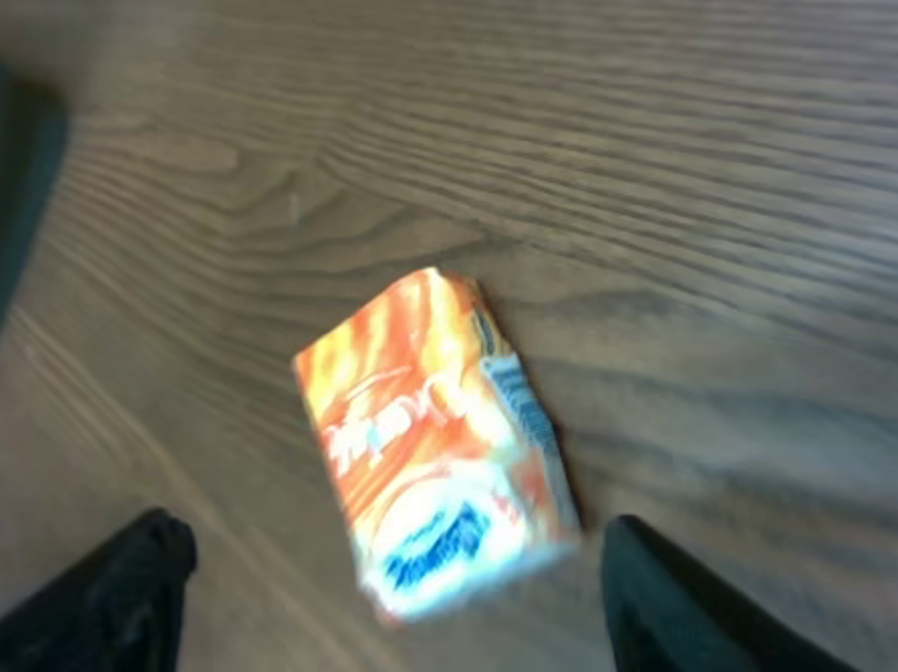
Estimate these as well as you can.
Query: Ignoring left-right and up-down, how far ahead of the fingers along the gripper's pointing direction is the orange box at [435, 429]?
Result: 5.5 cm.
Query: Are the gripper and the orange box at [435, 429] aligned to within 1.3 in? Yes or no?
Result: Yes.
